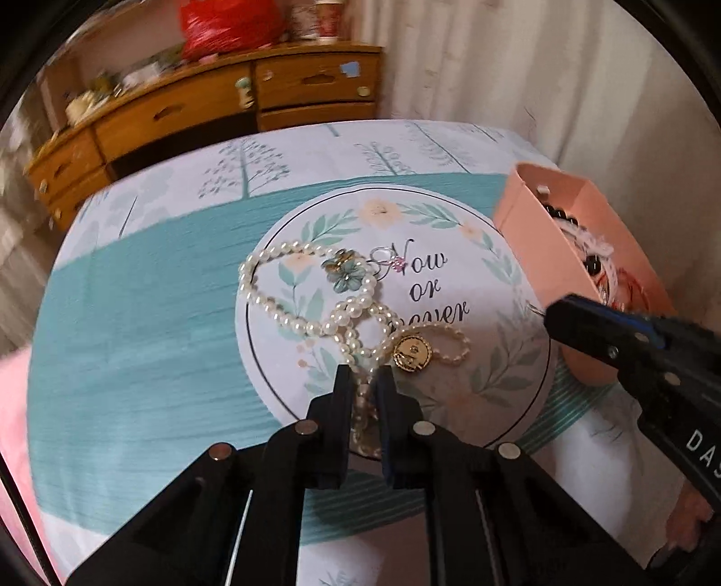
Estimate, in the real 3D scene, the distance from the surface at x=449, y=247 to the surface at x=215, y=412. approx. 17.2cm
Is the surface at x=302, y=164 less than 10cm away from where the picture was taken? nope
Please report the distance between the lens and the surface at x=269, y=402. approx. 12.0cm
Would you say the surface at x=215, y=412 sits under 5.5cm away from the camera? nope
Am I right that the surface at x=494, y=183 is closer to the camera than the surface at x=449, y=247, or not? nope
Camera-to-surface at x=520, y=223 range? approx. 16.8cm
